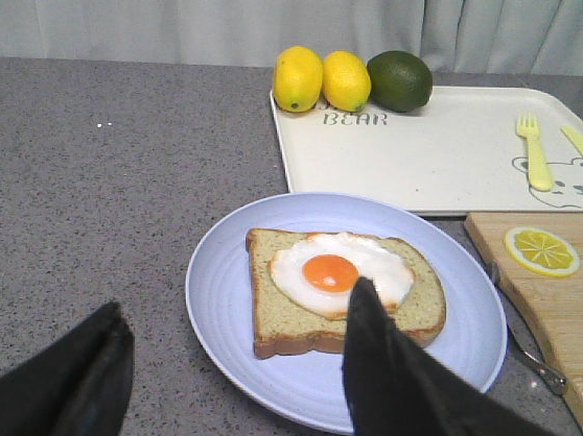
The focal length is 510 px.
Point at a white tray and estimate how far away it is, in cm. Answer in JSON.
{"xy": [417, 156], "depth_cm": 56.9}
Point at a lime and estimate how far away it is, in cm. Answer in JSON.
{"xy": [399, 80], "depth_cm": 61.0}
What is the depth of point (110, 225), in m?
0.46
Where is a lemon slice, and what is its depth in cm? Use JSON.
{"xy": [540, 250], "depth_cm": 43.0}
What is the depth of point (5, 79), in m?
0.67
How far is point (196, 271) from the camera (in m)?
0.38
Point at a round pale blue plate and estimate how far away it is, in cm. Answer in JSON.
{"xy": [228, 313], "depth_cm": 37.4}
